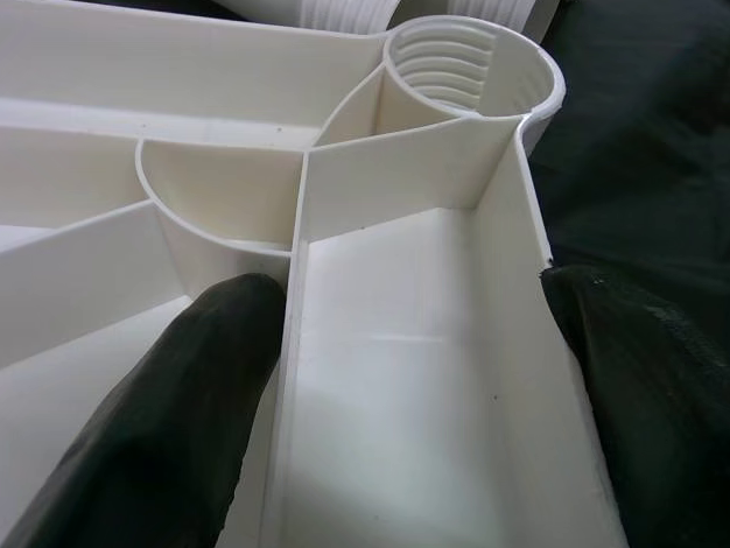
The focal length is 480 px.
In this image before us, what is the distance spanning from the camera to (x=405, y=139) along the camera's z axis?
0.374 ft

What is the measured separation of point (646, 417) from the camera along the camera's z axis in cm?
6.3

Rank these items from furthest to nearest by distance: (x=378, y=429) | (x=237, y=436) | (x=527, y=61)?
(x=527, y=61) → (x=378, y=429) → (x=237, y=436)

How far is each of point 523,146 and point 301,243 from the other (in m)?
0.066

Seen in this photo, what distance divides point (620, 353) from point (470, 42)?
10.8cm

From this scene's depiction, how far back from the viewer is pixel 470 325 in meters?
0.118

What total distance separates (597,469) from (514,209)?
0.199 feet

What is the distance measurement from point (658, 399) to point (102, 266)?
10.7 cm

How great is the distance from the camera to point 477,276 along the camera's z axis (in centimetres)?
12.5

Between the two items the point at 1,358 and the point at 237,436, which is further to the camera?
the point at 1,358

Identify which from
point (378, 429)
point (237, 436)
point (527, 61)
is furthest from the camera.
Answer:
point (527, 61)

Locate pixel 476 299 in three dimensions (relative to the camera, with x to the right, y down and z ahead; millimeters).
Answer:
(29, 6, 122)

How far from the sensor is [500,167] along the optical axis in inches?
4.87

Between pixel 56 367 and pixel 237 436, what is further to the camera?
pixel 56 367

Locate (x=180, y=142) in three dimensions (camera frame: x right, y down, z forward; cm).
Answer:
(-4.2, -3.0, 10.9)

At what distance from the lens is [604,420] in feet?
0.233

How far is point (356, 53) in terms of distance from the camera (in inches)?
5.44

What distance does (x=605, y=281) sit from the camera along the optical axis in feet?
0.261

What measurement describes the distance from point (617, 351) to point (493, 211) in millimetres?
60

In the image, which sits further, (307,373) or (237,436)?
(307,373)

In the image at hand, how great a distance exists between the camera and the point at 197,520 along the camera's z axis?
6.3 centimetres

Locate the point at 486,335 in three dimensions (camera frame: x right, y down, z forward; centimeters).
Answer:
(3.0, 1.5, 11.6)

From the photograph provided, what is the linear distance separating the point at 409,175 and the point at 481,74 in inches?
1.91
